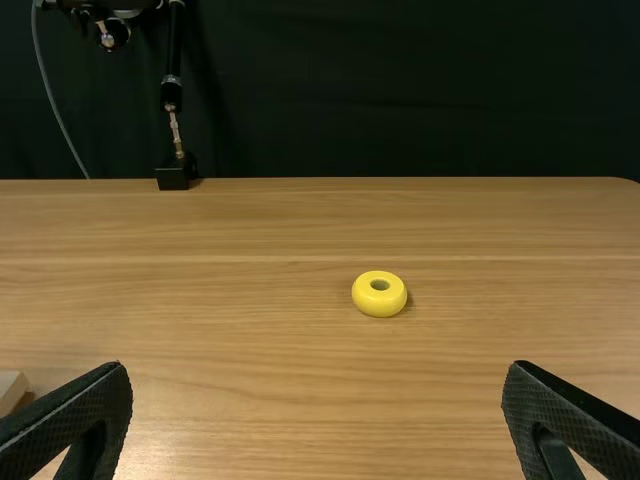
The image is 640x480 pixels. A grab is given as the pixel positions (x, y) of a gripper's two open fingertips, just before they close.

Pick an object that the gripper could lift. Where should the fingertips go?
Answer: [[340, 295], [418, 304]]

